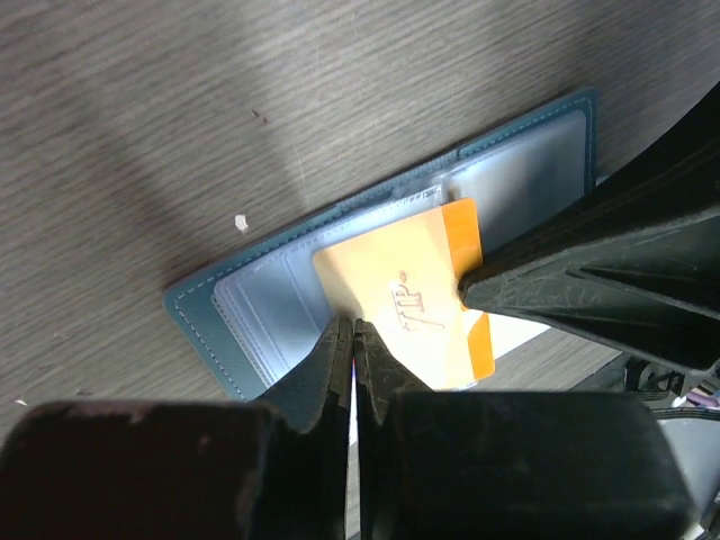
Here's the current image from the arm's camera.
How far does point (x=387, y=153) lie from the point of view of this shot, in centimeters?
~13.4 cm
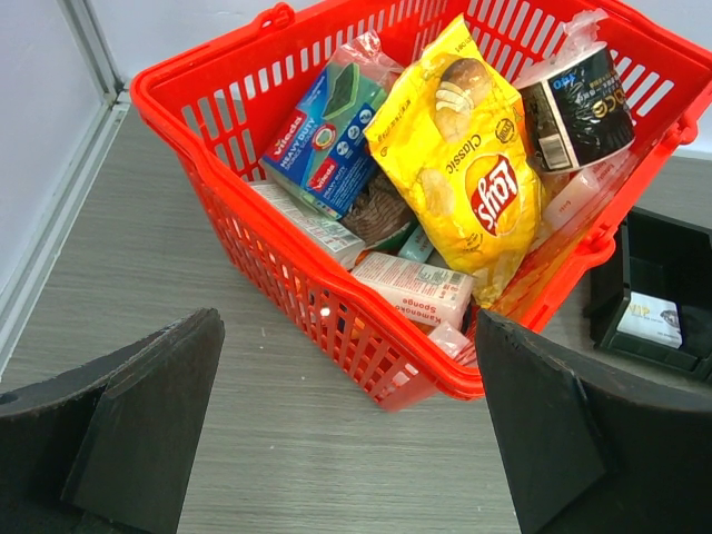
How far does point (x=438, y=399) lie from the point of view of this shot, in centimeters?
~45.4 cm
